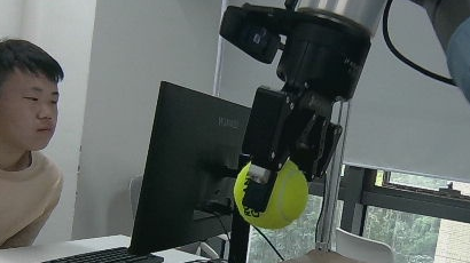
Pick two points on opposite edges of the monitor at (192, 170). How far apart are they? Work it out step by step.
Real size ≈ 31.5 cm
Opposite edges: (178, 246), (207, 94)
Size in the image = √((207 − 178)² + (246 − 94)²) = 155 px
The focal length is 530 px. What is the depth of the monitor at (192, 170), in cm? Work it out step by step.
Depth = focal length × real size ÷ size in the image = 530 × 31.5 ÷ 155 = 107.7 cm
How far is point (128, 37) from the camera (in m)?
2.282
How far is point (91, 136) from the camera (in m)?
2.198
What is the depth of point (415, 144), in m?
2.489
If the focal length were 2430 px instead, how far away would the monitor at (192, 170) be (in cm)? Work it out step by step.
Depth = focal length × real size ÷ size in the image = 2430 × 31.5 ÷ 155 = 493.8 cm
